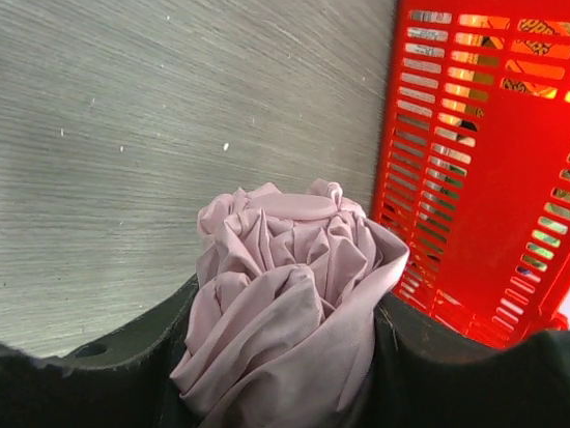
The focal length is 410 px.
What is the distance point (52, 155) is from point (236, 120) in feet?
0.413

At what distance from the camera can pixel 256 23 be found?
0.897ft

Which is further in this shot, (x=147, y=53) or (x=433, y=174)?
(x=433, y=174)

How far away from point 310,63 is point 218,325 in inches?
11.11

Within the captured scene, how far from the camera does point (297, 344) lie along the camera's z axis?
0.086 meters

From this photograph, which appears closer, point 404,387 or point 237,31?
point 404,387

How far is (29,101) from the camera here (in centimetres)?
19.6

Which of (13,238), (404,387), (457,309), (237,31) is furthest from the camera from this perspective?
(457,309)

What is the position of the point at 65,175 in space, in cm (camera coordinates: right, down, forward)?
(-11.9, -2.1, 22.4)

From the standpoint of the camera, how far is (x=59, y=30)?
19.3 cm

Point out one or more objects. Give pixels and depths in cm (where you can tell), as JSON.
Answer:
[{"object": "pleated fabric", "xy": [284, 306], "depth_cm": 8.8}, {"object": "red plastic mesh basket", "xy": [502, 171]}]

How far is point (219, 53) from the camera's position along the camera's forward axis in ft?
0.862

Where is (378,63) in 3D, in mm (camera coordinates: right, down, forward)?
(92, -148, 401)

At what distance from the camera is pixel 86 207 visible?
24.0 centimetres

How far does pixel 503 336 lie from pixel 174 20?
44.1 cm

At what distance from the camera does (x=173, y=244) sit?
30.2 centimetres

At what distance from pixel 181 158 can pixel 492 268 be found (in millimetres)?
329

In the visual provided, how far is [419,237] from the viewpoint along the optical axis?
0.476m
